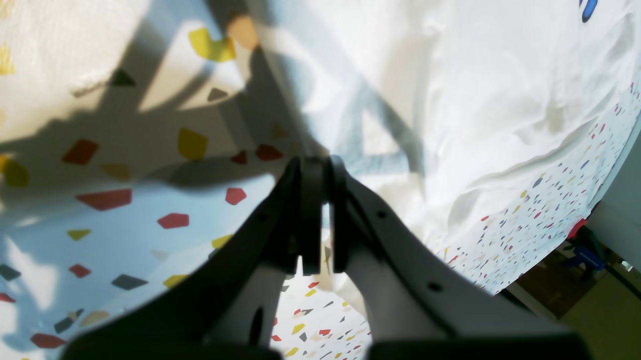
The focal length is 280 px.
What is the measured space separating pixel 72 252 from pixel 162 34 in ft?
0.261

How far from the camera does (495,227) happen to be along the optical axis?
310 mm

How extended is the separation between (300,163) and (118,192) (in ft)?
0.209

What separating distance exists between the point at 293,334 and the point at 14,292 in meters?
0.164

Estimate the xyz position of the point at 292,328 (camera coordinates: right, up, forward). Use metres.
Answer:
(-0.022, -0.110, 0.202)

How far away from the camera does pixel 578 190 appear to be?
41.6cm

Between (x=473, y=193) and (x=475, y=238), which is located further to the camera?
(x=475, y=238)

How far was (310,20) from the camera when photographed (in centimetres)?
9.0

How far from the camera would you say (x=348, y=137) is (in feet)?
0.388

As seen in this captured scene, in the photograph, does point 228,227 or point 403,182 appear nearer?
point 228,227

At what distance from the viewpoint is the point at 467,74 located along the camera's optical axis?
5.33 inches

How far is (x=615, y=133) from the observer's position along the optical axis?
359 mm

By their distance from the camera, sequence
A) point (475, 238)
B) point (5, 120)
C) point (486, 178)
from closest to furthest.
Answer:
point (5, 120) < point (486, 178) < point (475, 238)

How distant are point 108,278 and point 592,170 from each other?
557 mm

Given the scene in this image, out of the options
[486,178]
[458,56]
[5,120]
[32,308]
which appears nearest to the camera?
[5,120]

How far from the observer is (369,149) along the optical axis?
129 millimetres

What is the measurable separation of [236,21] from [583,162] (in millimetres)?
448

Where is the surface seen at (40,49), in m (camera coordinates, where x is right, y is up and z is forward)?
(-0.064, 0.030, 0.061)

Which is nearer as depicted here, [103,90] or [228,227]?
[103,90]

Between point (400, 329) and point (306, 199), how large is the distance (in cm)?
4.4

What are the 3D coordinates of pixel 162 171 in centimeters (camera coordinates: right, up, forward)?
(-5.4, 0.3, 9.3)

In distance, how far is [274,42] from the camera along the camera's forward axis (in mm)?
88

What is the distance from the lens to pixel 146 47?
0.072 meters
